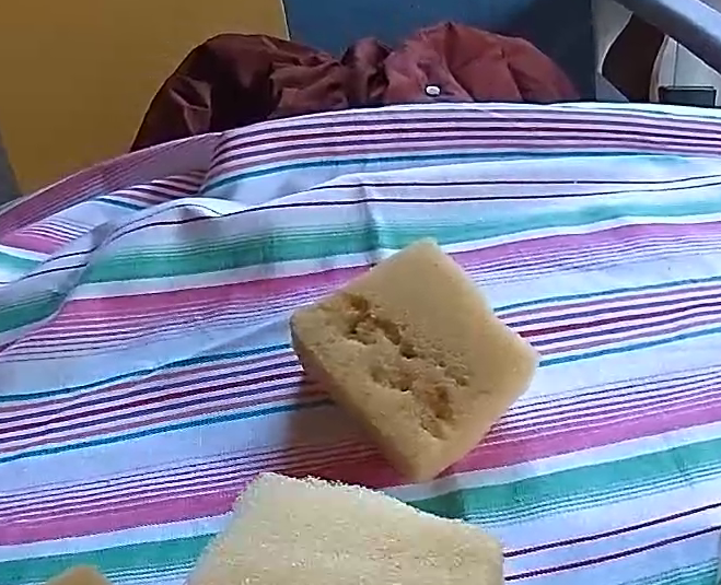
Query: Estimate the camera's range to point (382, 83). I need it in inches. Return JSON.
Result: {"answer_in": 17.6}
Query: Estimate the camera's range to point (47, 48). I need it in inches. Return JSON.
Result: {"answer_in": 28.5}
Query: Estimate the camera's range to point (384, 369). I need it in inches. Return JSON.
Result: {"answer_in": 8.3}
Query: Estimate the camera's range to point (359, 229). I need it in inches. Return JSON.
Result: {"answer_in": 11.8}
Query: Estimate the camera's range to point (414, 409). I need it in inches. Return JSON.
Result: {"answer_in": 7.9}
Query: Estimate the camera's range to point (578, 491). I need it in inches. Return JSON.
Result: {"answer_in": 7.9}
